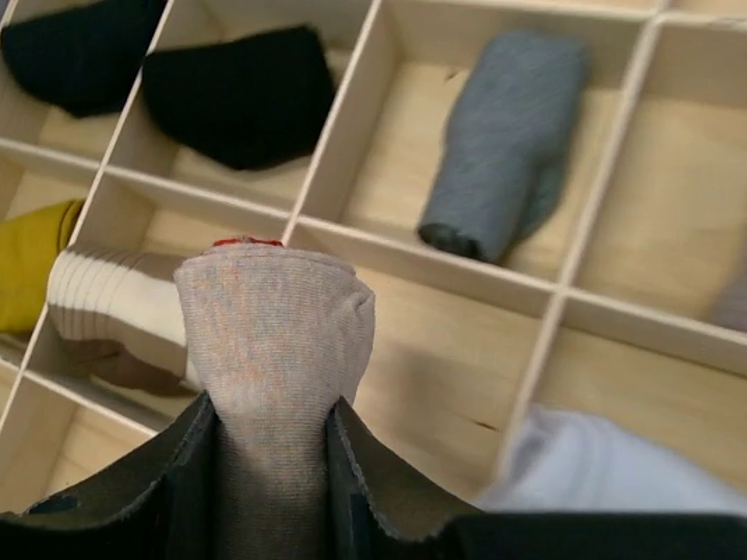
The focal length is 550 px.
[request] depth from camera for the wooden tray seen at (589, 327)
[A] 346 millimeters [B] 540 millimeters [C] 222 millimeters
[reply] C
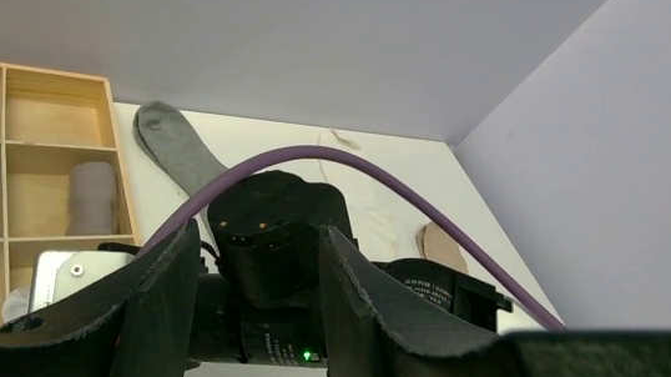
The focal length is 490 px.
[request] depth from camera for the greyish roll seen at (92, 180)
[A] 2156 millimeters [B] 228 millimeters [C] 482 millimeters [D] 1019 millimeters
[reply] C
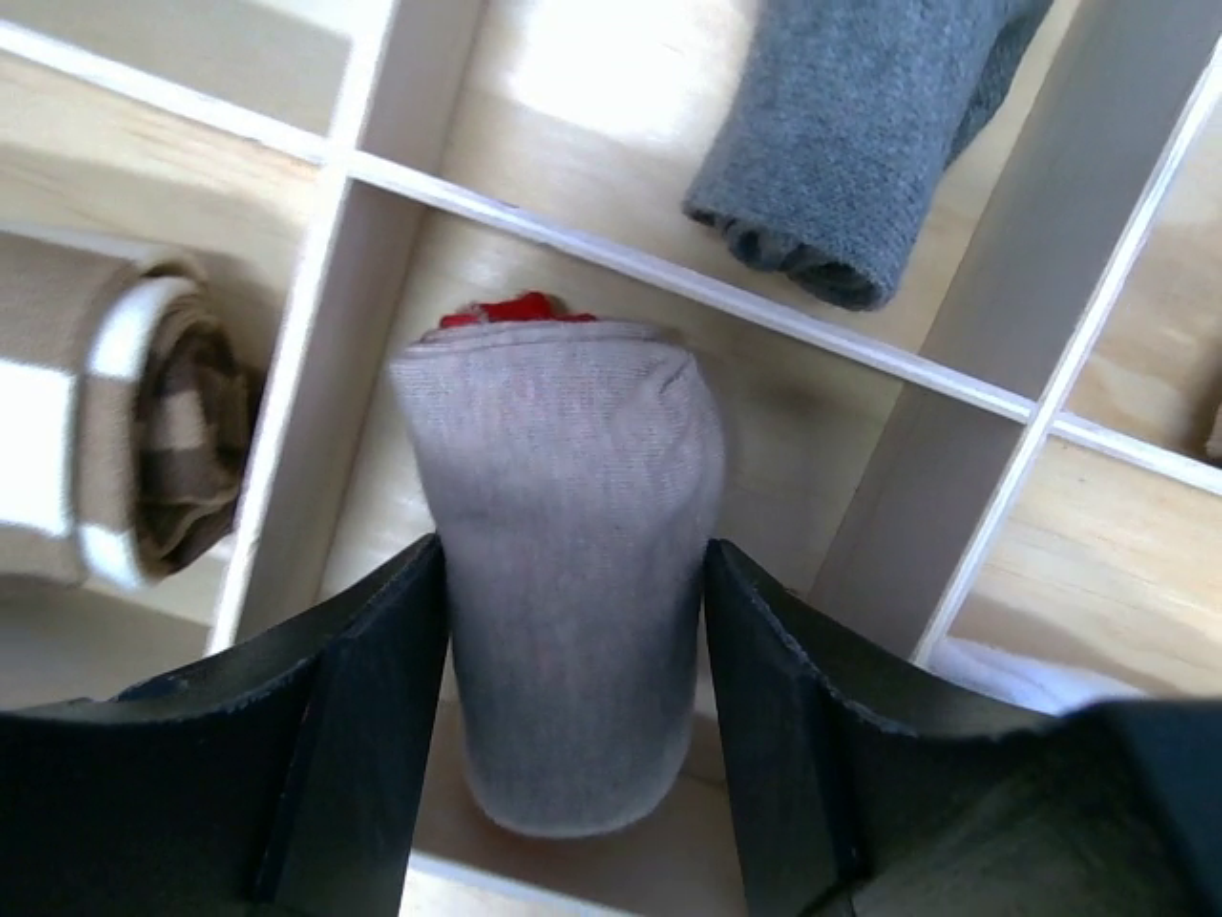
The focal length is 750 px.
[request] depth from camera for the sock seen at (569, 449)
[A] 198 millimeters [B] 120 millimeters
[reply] B
